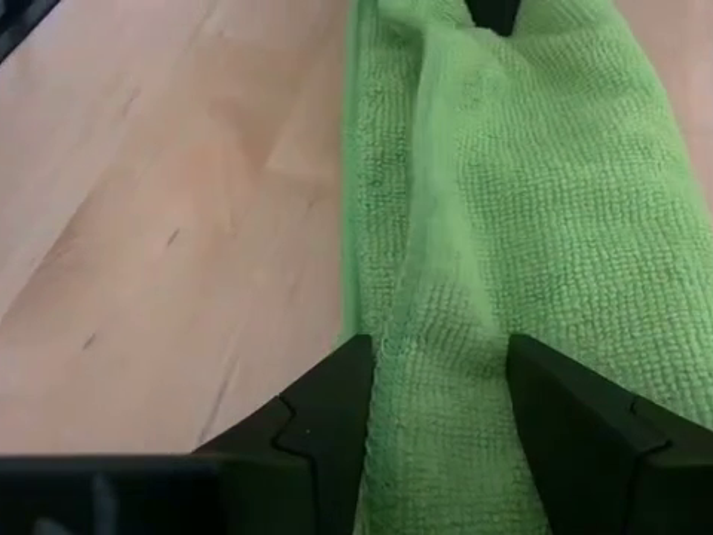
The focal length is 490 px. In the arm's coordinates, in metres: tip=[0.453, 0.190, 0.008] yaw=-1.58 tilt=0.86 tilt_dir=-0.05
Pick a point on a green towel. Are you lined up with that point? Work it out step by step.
Green towel: at (529, 229)
Going straight down, the gripper lands at: (447, 352)
Error right in the picture ≈ 0.021 m
Error up in the picture ≈ 0.029 m
Picture right, in the arm's axes = (cos(yaw), sin(yaw)) = (cos(-1.58), sin(-1.58)) = (-0.009, -1.000)
Picture up, in the arm's axes = (-sin(yaw), cos(yaw)) = (1.000, -0.009)
Move = error right * picture right + error up * picture up = 0.021 * (-0.009, -1.000) + 0.029 * (1.000, -0.009) = (0.029, -0.021) m
Target = tip + move = (0.453, 0.190) + (0.029, -0.021) = (0.482, 0.169) m
Length of the move = sqrt(0.029^2 + (-0.021)^2) = 0.036 m
Lined up (within 0.02 m)? 0.036 >= 0.02, so no
